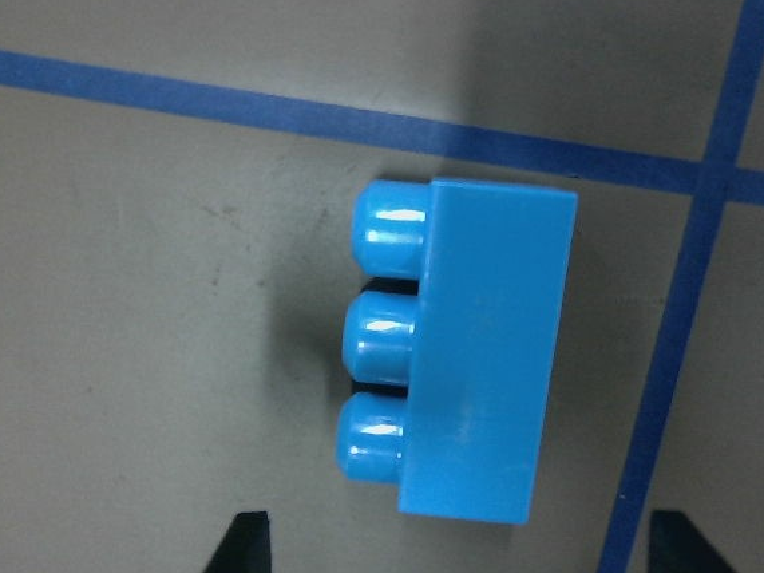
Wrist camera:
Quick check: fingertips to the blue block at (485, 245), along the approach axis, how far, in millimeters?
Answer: Close to 10 millimeters.
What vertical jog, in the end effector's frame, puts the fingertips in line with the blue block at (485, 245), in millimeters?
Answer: It's 71 millimeters up.
